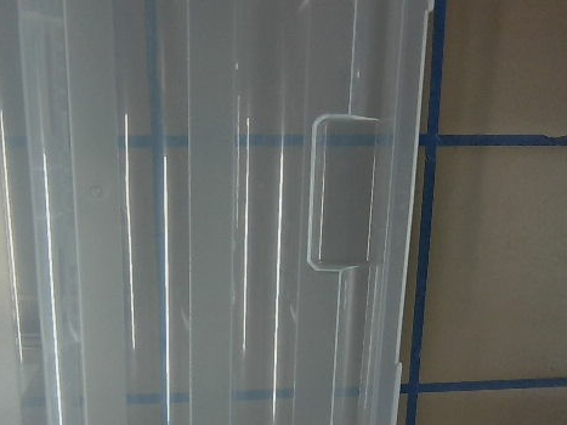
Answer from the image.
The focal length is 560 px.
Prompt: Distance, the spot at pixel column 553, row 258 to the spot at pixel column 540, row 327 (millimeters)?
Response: 70

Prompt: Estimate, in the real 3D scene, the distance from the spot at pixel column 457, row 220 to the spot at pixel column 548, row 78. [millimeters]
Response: 145

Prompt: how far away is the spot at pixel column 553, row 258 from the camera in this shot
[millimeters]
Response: 537

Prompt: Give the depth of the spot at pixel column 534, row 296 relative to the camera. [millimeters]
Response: 542

